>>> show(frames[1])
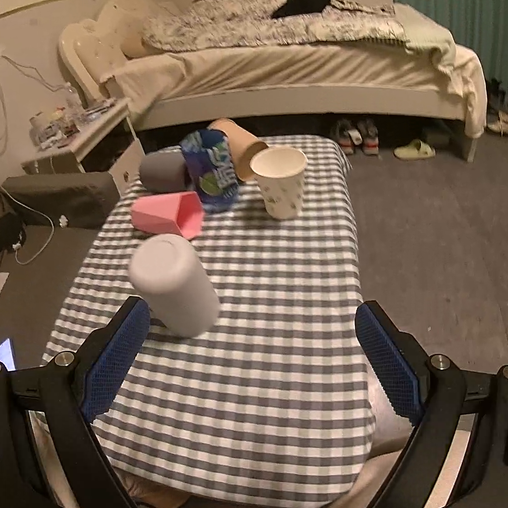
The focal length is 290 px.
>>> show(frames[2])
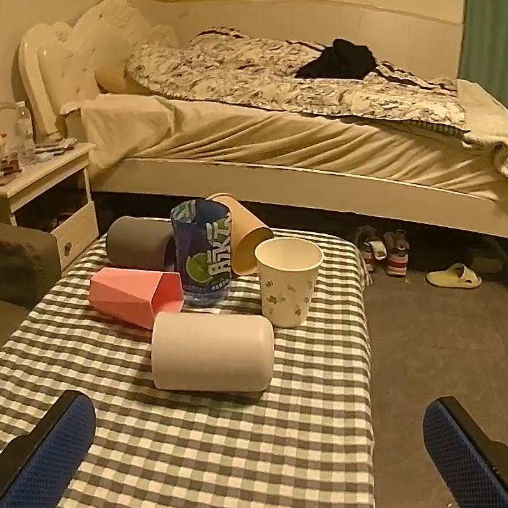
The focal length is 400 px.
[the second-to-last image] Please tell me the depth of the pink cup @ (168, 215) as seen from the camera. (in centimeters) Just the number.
35.3
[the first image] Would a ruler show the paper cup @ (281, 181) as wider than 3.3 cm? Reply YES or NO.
YES
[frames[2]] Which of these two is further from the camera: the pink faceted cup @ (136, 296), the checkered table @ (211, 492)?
pink faceted cup
